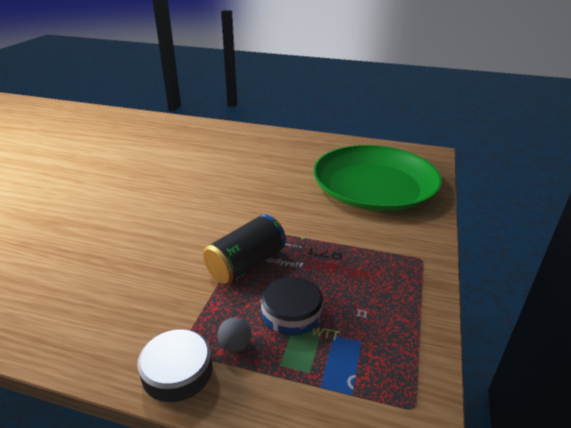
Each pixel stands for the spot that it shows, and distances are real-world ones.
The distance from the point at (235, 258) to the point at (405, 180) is 46.0 cm.
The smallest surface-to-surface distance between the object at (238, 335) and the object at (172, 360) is 1.5 cm.
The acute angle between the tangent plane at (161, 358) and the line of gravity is 90 deg.
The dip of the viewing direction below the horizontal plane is 34 deg.
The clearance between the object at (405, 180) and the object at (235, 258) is 16.4 cm.
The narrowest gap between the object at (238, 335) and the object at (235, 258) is 8.0 cm.
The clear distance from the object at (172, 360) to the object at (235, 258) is 10.9 cm.
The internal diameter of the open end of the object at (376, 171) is 24.7 cm.
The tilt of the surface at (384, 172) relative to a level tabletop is 0 deg.
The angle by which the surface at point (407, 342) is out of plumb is 90 deg.
